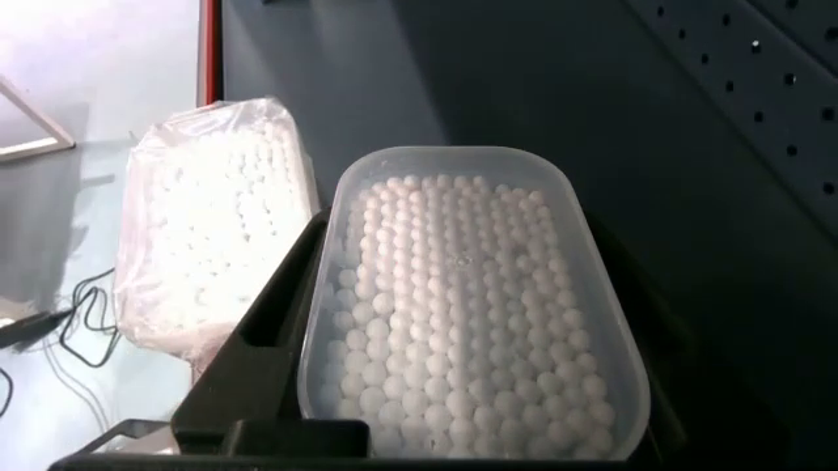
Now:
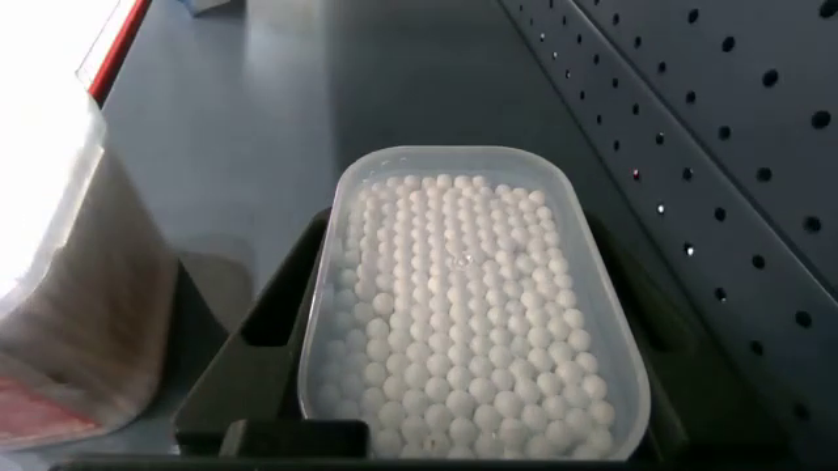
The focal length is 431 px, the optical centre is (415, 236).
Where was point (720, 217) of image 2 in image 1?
out of view
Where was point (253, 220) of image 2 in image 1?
hidden
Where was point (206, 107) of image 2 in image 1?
[307, 95]
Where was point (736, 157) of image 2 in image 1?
out of view
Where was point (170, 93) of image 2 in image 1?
[272, 88]
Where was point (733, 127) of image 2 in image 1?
out of view
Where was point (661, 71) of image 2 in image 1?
out of view
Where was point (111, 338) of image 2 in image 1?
hidden
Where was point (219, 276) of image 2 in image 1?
hidden
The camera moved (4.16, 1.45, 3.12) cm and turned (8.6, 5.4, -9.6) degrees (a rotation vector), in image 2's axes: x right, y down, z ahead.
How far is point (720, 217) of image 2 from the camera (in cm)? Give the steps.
Same point in image 1: out of view, so can't triangulate
Estimated depth ≈ 18.7 cm
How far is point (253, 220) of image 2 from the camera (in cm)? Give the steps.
Same point in image 1: hidden, so can't triangulate
Estimated depth ≈ 21.3 cm
